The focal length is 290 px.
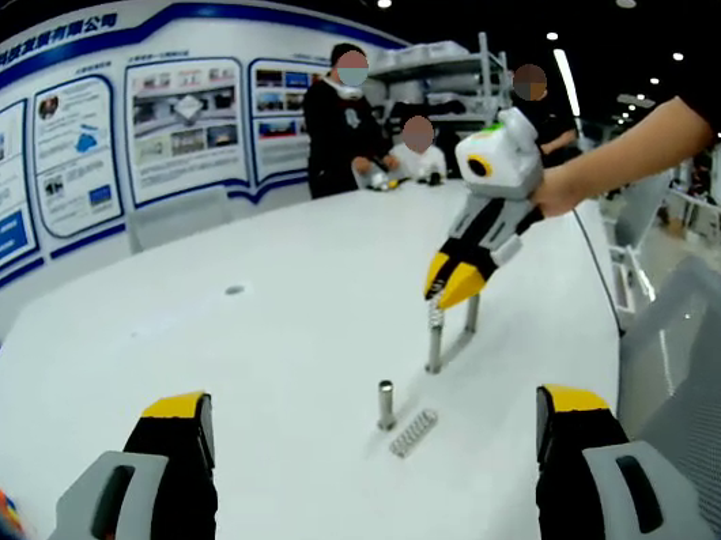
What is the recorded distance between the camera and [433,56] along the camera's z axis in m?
2.05

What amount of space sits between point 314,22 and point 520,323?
3.03 m

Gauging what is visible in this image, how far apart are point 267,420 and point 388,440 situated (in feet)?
0.39

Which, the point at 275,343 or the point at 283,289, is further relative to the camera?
the point at 283,289

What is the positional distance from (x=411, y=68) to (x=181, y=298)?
275.1 centimetres

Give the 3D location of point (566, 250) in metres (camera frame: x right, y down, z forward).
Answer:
(0.501, -0.042, 0.572)

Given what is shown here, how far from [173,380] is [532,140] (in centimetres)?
47.4

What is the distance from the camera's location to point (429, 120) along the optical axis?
2240 mm

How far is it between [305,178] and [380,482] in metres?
2.58

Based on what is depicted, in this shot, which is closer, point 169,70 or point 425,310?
point 425,310

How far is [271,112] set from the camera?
6.772 ft

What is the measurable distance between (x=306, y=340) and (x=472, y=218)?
252mm

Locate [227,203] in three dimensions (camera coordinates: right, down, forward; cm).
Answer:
(-51.9, -25.6, 102.2)

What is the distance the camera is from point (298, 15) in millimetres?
1855

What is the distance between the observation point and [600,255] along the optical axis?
21.08 inches

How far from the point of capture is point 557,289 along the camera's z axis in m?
0.42

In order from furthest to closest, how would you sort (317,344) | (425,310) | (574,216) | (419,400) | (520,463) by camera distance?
(574,216)
(425,310)
(317,344)
(419,400)
(520,463)

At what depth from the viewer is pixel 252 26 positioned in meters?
1.63

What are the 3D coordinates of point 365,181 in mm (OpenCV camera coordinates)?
(24, -474, 1497)

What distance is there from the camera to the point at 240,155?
6.583 ft

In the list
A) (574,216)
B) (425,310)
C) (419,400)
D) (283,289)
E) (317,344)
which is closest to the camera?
(419,400)

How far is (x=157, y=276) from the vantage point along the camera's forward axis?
583 mm

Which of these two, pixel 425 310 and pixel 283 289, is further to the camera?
pixel 283 289
